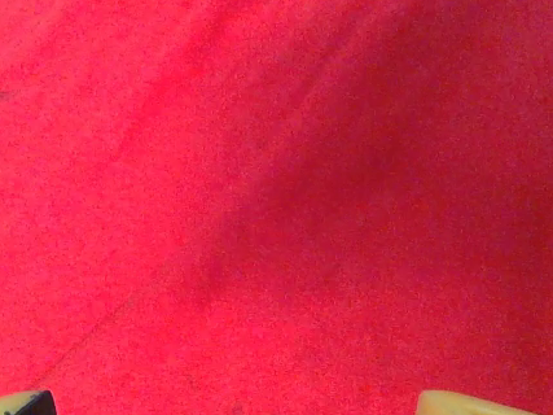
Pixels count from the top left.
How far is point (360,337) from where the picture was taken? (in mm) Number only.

148

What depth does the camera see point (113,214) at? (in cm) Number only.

19.9

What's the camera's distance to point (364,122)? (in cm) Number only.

15.8

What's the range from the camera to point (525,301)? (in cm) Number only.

13.2

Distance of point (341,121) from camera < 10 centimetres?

no

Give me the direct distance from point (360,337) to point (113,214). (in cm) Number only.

10.9

